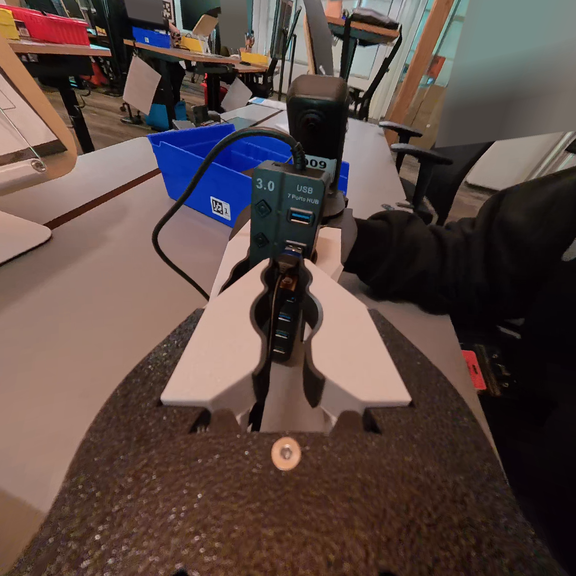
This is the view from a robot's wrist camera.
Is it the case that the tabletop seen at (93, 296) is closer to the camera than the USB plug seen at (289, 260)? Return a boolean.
False

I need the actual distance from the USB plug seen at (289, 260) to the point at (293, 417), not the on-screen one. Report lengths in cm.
15.4 centimetres.

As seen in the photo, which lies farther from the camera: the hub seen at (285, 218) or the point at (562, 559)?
The point at (562, 559).

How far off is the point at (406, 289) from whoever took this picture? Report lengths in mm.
327 millimetres.

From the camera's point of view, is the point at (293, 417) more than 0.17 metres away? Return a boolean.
True

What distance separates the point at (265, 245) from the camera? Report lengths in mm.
163 millimetres.

